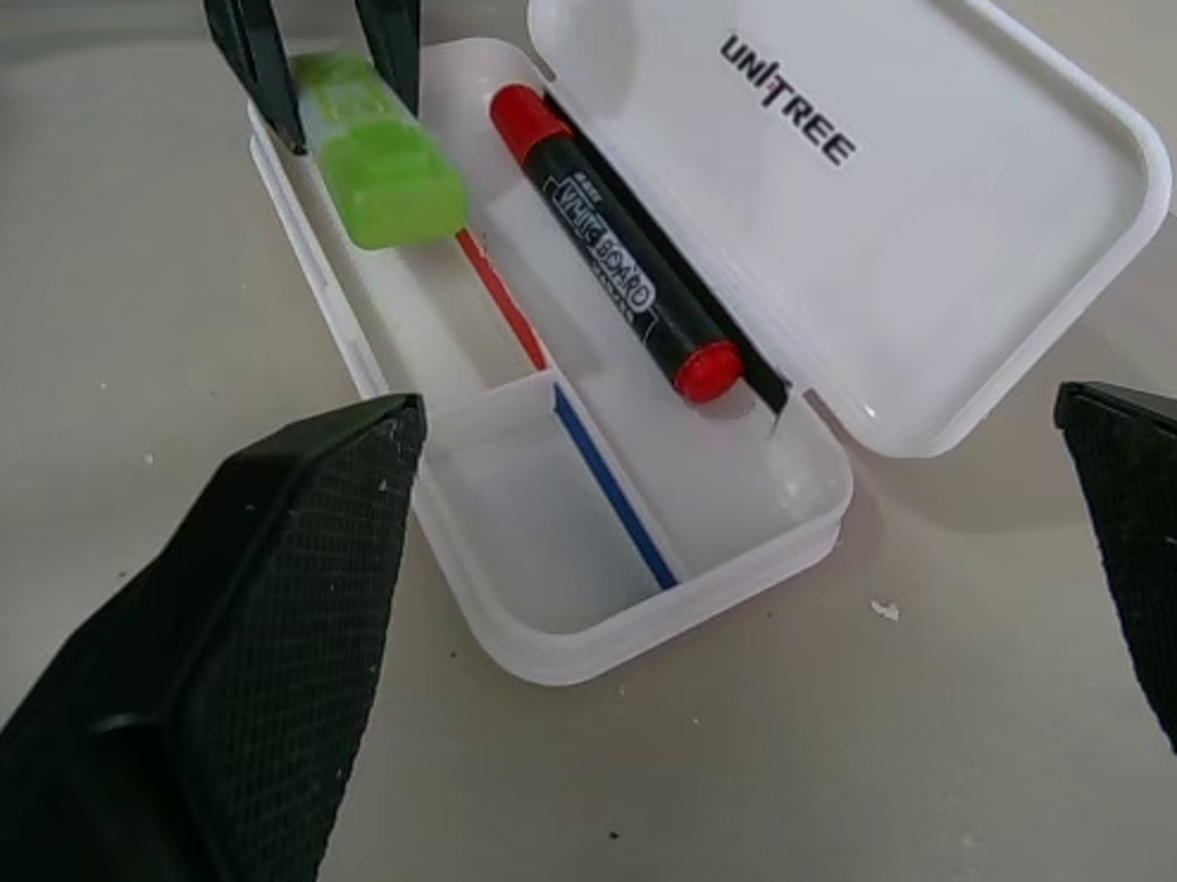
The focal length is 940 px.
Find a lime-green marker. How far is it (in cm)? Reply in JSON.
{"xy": [394, 189], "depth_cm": 23.9}
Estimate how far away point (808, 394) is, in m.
0.243
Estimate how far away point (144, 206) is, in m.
0.265
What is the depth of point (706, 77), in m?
0.258
